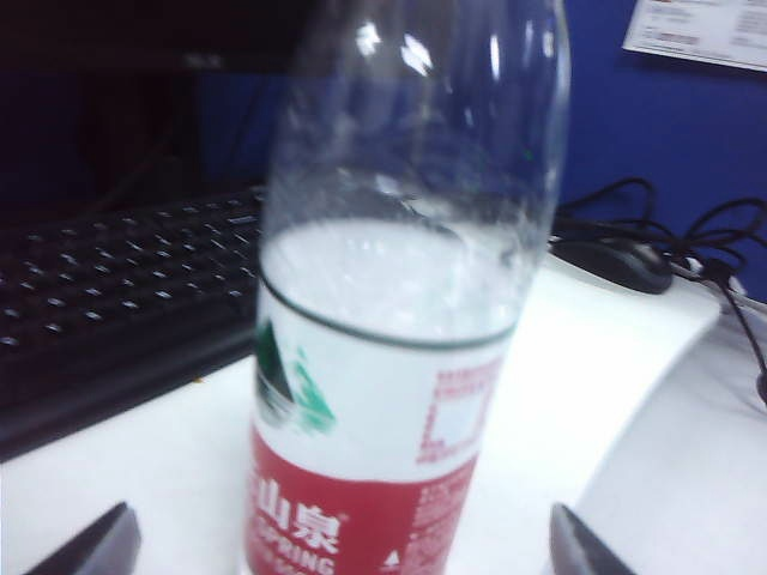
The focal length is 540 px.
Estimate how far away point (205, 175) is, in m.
0.44
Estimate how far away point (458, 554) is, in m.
0.21
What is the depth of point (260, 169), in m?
0.62
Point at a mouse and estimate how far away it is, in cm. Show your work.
Location: (632, 264)
Opposite edges: (606, 279), (620, 238)
Size in the image = sqrt((620 - 606)**2 + (279 - 238)**2) = 43 px
Real size ~ 3.9 cm
Depth = focal length * real size / size in the image = 540 * 3.9 / 43 = 49.0 cm
